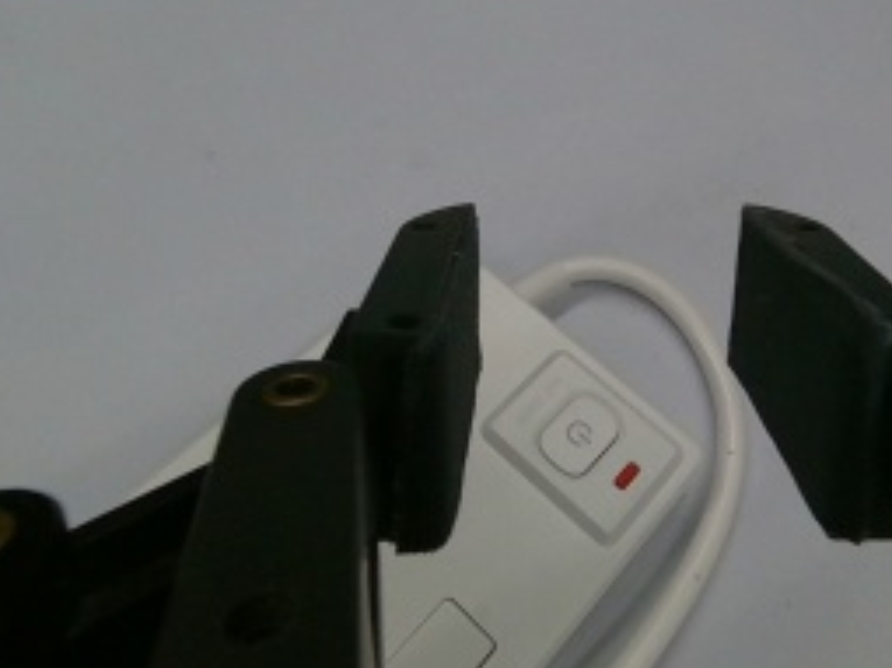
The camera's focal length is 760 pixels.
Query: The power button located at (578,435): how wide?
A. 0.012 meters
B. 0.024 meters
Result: A
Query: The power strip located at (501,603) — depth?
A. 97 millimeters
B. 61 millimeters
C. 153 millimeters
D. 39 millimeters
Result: C
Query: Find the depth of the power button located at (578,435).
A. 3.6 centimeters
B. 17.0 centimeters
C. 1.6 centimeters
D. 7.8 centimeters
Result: B
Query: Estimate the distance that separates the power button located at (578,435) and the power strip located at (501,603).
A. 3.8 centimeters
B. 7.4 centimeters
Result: A
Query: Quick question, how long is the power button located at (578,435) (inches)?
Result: 0.7 inches
